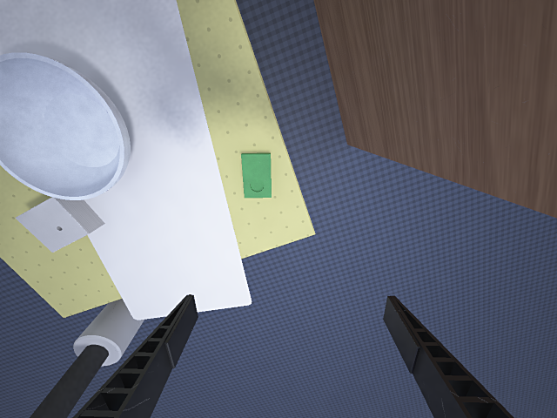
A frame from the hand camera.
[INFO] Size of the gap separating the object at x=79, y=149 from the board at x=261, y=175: 13.8 cm
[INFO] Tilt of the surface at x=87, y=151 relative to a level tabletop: 0 deg
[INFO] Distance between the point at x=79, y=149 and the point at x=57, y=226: 11.7 cm
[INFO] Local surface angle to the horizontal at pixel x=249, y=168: 0 deg
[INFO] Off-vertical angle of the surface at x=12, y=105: 37 deg
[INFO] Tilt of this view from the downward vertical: 23 deg
